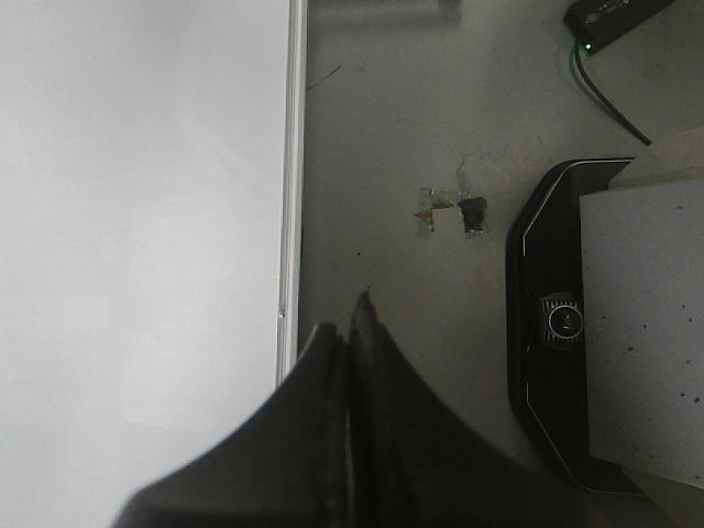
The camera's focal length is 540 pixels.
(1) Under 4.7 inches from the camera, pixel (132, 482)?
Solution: no
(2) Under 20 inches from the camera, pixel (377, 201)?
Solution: no
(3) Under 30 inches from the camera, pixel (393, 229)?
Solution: no
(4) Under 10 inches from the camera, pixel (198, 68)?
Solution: no
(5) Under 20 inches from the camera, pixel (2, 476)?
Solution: yes
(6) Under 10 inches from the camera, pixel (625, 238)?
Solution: no
